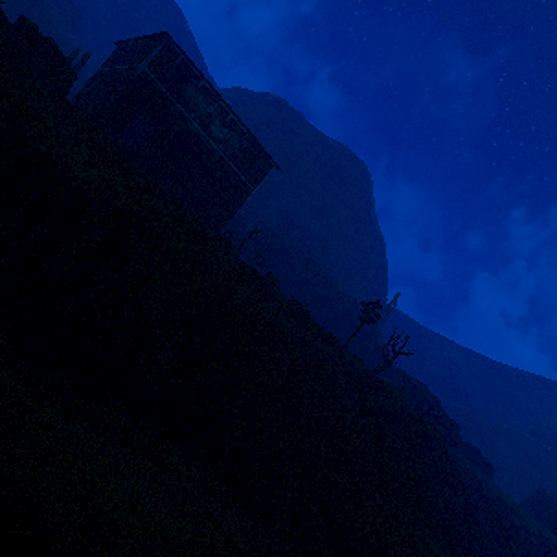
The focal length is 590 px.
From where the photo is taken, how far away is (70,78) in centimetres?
2584

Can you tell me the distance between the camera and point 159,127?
3271 centimetres

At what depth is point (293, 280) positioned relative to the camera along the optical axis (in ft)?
171

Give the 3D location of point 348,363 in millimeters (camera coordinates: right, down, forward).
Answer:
(2946, 3755, 25796)

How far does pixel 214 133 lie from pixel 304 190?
120 ft

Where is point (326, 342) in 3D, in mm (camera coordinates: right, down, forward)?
(1968, 2848, 25552)

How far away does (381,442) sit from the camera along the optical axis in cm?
2312

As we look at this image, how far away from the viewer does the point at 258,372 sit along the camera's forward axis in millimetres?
18527

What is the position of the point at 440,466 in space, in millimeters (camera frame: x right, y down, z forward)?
(7241, 8588, 26918)

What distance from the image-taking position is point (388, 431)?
24.1m

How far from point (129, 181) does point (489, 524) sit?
2907 centimetres

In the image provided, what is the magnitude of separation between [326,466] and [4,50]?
18.7 metres

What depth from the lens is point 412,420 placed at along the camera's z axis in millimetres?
27479

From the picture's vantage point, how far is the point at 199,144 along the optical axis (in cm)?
3432

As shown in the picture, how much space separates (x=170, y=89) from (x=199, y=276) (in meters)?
18.0

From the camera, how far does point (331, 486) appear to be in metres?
19.1

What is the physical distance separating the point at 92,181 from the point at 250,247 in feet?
121
